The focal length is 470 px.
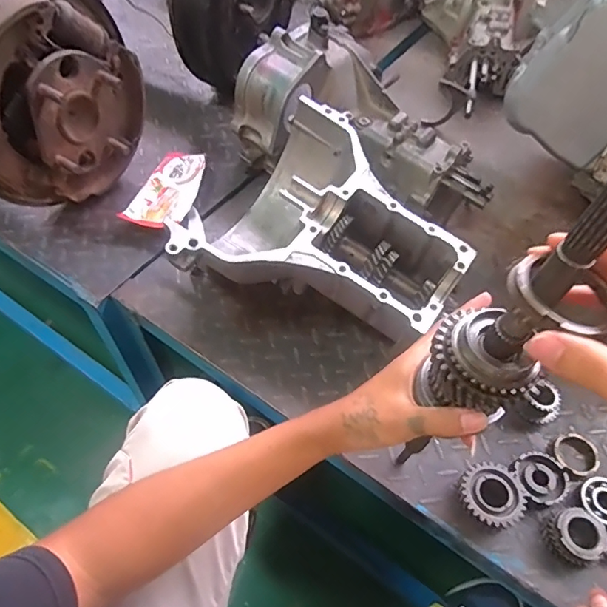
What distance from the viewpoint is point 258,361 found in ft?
1.883

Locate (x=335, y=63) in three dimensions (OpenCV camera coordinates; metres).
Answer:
(0.043, -0.328, 0.722)

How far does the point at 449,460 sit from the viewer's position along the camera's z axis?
1.685 feet

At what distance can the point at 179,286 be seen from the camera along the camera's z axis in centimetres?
63.1

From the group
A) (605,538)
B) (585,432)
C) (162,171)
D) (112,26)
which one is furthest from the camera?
(162,171)

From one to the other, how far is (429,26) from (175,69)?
527mm

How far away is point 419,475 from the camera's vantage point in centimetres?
50.5

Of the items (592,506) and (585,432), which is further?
(585,432)

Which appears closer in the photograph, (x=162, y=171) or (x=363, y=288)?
(x=363, y=288)

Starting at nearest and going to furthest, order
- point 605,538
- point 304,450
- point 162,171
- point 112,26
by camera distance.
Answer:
point 304,450
point 605,538
point 112,26
point 162,171

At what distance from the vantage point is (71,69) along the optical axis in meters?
0.600

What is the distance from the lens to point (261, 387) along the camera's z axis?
0.551 m

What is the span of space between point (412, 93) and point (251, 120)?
0.349 m

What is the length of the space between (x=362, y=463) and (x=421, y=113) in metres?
0.657

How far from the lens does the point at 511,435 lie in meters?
0.540

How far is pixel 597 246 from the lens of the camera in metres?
0.240

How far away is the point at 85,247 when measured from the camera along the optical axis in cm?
68.2

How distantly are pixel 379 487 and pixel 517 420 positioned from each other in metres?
0.182

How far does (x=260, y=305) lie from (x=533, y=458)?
14.67 inches

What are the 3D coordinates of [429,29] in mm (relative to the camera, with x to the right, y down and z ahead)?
(259, -552, 1076)

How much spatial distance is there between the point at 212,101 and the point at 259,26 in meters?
0.142

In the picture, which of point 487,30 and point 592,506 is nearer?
point 592,506

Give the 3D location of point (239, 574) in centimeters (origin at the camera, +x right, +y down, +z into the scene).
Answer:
(-15.2, 64.5, 103.0)
